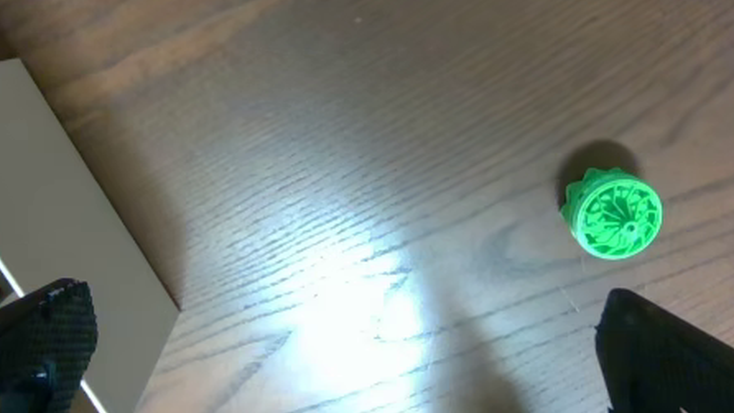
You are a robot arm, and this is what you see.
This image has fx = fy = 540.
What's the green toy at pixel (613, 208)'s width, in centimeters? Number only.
5.1
